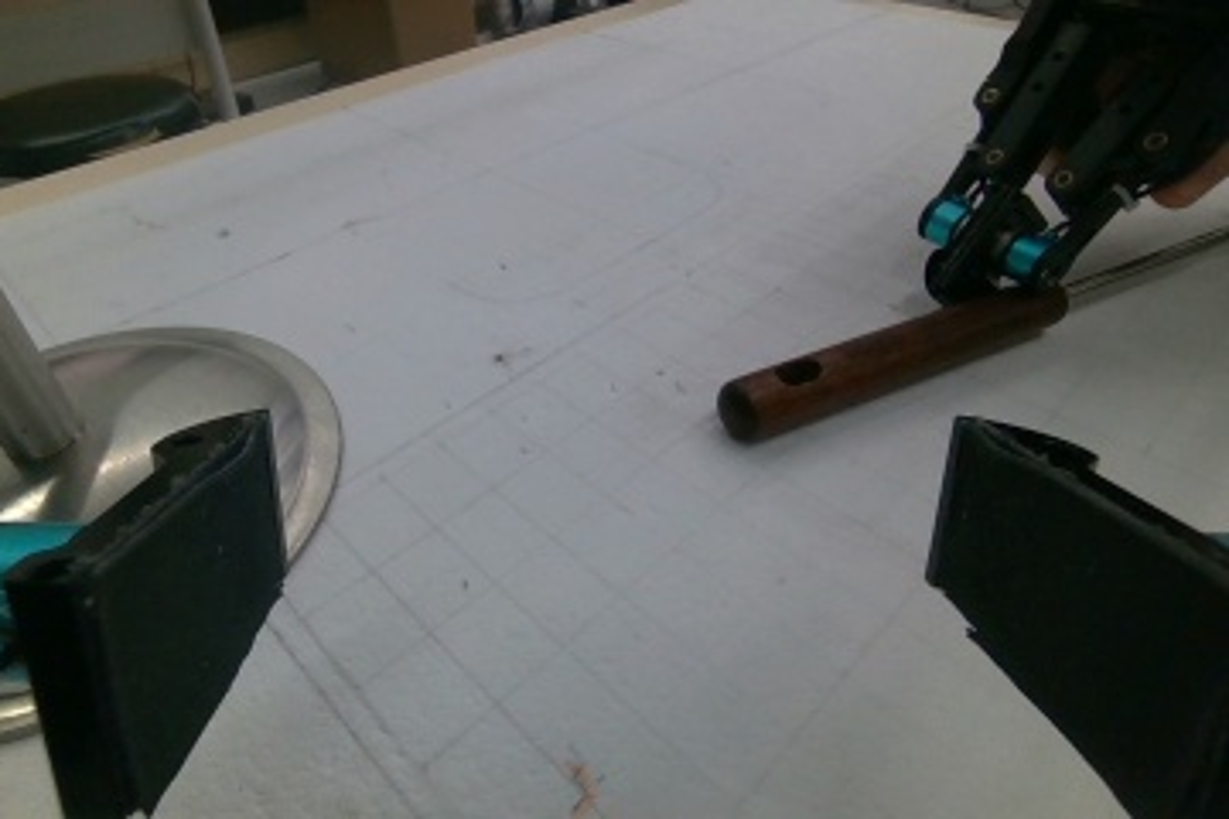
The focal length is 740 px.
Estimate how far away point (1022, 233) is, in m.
0.236
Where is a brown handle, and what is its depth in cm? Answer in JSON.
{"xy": [855, 370], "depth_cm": 21.8}
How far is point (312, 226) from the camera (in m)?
0.327
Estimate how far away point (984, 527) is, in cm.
8.5
